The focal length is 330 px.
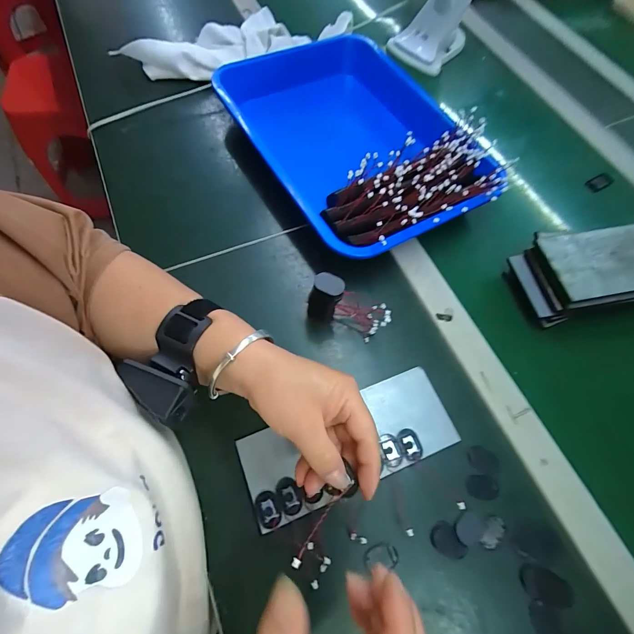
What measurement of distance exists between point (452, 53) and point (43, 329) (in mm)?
742

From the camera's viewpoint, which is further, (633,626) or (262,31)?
(262,31)

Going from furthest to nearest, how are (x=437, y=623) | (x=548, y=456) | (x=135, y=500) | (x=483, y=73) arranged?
1. (x=483, y=73)
2. (x=548, y=456)
3. (x=437, y=623)
4. (x=135, y=500)

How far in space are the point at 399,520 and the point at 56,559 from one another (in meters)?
0.246

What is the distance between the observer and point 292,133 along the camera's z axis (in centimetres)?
54.4

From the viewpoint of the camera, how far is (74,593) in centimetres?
18.2

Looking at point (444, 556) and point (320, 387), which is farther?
point (444, 556)

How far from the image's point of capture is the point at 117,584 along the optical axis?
19.2 centimetres

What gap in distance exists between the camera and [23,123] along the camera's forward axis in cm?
102.2

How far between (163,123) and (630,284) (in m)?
0.627

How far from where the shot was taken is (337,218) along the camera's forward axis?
385 mm

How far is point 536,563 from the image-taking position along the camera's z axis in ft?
0.942

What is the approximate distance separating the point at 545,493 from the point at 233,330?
1.039ft

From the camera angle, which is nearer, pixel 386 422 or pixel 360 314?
pixel 386 422

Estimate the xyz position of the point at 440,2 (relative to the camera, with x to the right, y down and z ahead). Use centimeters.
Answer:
(19.1, -48.6, 51.7)

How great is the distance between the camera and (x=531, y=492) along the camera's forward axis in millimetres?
305

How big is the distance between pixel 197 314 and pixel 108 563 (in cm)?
16.4

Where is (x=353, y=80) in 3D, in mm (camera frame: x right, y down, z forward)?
(60, -388, 547)

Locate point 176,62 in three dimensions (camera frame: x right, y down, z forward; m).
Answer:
(-0.211, -0.382, 0.502)

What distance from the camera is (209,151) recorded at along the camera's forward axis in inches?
18.67

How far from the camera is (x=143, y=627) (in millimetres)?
191

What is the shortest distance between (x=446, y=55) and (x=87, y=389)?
729 mm

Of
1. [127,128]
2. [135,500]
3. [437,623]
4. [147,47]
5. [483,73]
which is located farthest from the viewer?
[483,73]
